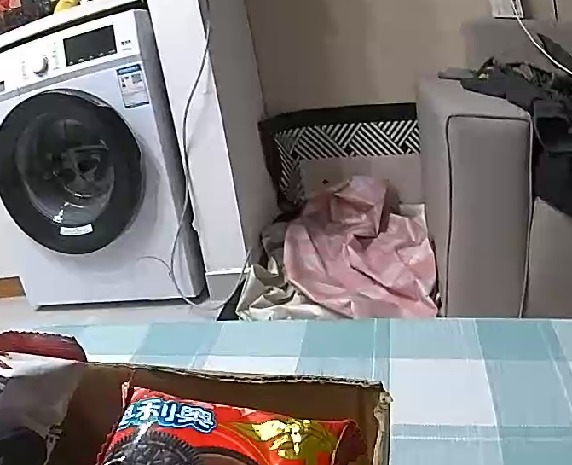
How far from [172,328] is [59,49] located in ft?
4.05

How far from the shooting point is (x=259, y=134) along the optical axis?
188.7 cm

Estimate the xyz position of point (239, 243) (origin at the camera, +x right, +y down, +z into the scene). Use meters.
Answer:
(-0.140, 0.033, 1.574)

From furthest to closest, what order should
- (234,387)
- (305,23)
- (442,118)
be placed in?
(305,23), (442,118), (234,387)

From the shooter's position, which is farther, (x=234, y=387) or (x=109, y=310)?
(x=109, y=310)

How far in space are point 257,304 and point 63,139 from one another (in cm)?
80.1

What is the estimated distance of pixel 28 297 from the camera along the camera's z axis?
176.6 centimetres

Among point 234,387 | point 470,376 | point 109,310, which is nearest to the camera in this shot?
point 234,387

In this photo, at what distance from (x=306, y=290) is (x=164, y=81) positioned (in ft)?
2.35

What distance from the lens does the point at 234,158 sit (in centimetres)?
154.4

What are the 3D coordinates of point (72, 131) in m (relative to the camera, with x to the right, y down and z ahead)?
(-0.639, -0.339, 1.520)

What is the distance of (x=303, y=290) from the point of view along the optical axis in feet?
4.80

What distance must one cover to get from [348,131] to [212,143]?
653 millimetres

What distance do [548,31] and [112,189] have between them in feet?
5.25

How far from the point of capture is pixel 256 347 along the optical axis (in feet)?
1.44

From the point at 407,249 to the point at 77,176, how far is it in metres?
1.06

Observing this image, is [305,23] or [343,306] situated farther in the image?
[305,23]

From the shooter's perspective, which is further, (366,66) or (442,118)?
(366,66)

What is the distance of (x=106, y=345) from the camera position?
0.47 m

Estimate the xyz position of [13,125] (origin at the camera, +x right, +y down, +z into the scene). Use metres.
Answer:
(-0.834, -0.382, 1.485)

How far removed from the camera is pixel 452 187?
3.581 ft

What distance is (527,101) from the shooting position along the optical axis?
105.8 cm

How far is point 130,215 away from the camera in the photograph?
149.4cm
